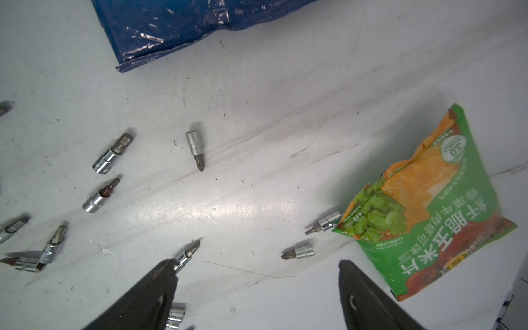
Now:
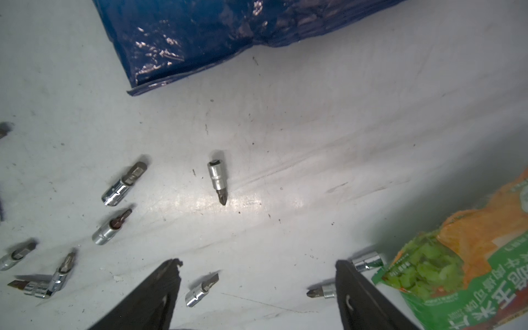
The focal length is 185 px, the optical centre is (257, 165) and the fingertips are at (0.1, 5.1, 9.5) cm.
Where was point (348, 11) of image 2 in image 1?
[289, 2]
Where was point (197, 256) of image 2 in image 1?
[180, 224]
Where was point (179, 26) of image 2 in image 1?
[158, 14]
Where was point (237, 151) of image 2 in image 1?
[211, 122]
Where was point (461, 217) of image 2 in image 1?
[398, 170]
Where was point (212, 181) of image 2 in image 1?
[190, 149]
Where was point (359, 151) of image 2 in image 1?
[313, 119]
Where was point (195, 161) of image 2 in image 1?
[176, 132]
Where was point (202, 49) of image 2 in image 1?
[177, 33]
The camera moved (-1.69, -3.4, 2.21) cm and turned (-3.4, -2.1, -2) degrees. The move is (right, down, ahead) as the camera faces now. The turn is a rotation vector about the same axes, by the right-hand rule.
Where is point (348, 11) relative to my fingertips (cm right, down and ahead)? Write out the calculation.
Same point in image 1: (289, 2)
Lens distortion: small
Without the rotation = (289, 2) rotated by (3.4, 2.1, 2) degrees = (304, -19)
Shift in x = 304 − 348 = -44 px
Pixels from centre = 304 − 257 = 47 px
Depth = (focal length × move right − pixels from centre × move ahead) ÷ shift = (185 × (-1.69) − 47 × 2.21) ÷ (-44) = (-312.65 − 103.87) ÷ (-44) = -416.52 ÷ (-44) = 9.5 cm
Right of the camera ≈ 4.7 cm
Down from the camera ≈ -7.4 cm
From the fingertips = (right, down, depth) − fingertips = (4.7, -7.4, 9.5) − (0.1, 5.1, 9.5) = (4.6, -12.5, 0.0) cm
Between the fingers? no
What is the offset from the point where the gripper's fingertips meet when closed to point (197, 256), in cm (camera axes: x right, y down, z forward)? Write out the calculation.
Same point in image 1: (180, 224)
Lens distortion: small
Without the rotation = (180, 224) rotated by (3.4, 2.1, 2) degrees = (187, 209)
Shift in y = 209 − 256 = -47 px
Pixels from centre = 209 − 165 = 44 px
Depth = (focal length × move down − pixels from centre × move ahead) ÷ shift = (185 × (-3.4) − 44 × 2.21) ÷ (-47) = (-629 − 97.24) ÷ (-47) = -726.24 ÷ (-47) = 15.5 cm
Right of the camera ≈ -5.0 cm
Down from the camera ≈ 7.1 cm
From the fingertips = (right, down, depth) − fingertips = (-5.0, 7.1, 15.5) − (0.1, 5.1, 9.5) = (-5.1, 2.0, 6.0) cm
Between the fingers? no
